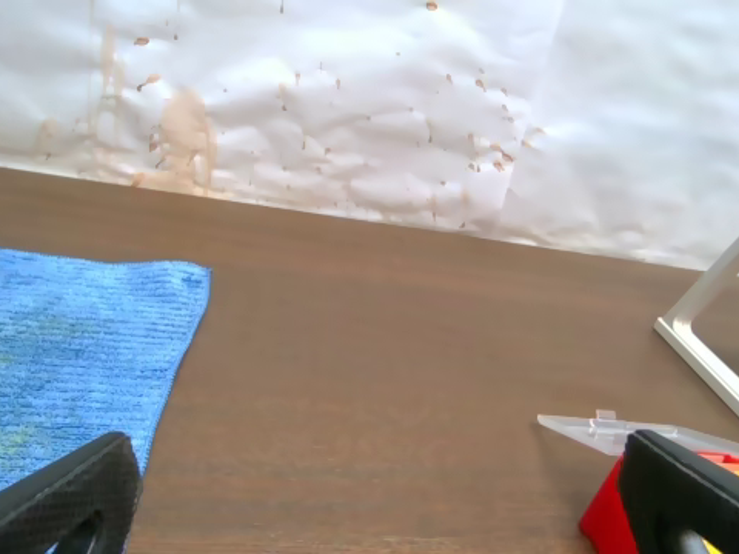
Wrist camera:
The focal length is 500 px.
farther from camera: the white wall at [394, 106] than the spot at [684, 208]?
No.
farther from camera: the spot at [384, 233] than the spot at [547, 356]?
Yes.
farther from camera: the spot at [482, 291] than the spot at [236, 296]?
Yes.
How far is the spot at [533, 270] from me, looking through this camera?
Roughly 0.600 m from the viewpoint.
